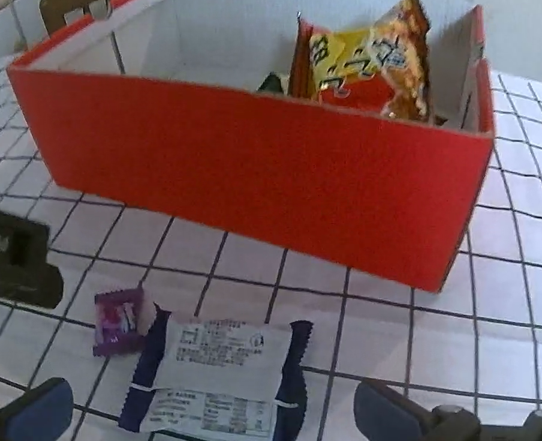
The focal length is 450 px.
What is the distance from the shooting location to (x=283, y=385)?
0.613 ft

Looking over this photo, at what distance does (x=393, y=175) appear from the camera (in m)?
0.19

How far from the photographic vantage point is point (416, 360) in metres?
0.21

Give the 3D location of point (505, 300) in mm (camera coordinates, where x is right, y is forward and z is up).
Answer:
(138, 232, -42)

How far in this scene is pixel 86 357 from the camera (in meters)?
0.21

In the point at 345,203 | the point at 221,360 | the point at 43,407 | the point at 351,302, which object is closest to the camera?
the point at 43,407

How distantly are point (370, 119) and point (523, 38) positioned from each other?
1.12 metres

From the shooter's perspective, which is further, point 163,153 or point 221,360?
point 163,153

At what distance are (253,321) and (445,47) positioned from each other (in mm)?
268

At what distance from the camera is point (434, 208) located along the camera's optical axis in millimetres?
191

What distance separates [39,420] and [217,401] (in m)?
0.10

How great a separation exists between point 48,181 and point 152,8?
0.581 feet

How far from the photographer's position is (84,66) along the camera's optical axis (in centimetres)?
30.0

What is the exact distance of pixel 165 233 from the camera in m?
0.27

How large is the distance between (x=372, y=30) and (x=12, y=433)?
233 mm

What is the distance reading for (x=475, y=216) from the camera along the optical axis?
0.28 metres

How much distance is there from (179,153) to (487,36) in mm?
1086

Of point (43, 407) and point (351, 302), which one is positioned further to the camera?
point (351, 302)

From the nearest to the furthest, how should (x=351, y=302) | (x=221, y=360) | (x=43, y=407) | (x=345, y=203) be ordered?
(x=43, y=407)
(x=221, y=360)
(x=345, y=203)
(x=351, y=302)

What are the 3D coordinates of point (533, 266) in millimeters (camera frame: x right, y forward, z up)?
(169, 249, -24)

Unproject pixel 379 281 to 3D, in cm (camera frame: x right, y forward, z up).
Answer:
(6.1, 24.4, -3.3)

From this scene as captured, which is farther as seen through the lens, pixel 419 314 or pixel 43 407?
pixel 419 314

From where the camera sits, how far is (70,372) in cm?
20.5
